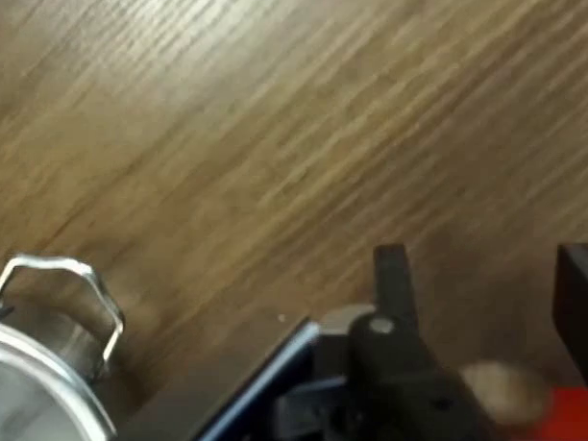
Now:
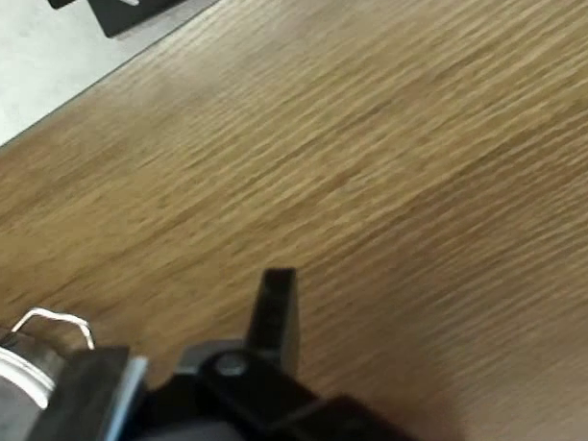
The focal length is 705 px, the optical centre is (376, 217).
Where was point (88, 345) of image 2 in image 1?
[105, 305]
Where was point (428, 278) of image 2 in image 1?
[571, 132]
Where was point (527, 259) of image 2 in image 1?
out of view
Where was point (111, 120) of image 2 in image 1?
out of view
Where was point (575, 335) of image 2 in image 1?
out of view
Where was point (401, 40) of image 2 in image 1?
out of view
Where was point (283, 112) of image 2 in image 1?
out of view
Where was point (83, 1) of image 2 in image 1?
out of view
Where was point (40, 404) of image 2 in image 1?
[48, 389]
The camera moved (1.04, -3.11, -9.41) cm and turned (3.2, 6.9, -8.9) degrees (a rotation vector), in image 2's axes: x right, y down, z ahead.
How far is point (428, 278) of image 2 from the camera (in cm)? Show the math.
Same point in image 1: (571, 132)
Lens distortion: small
With the camera's turn undone = (571, 132) rotated by (-3.2, -6.9, 8.9) degrees = (489, 197)
Shift in y = 197 - 278 = -81 px
Pixels from centre = 197 - 217 = -20 px
Depth = (focal length * move down - pixels from centre * move ahead) / shift = (705 * (-3.11) - (-20) * (-9.41)) / (-81) = (-2192.55 - 188.2) / (-81) = -2380.75 / (-81) = 29.4 cm
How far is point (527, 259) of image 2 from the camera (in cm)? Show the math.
Same point in image 1: out of view, so can't triangulate
Estimated depth ≈ 29.1 cm
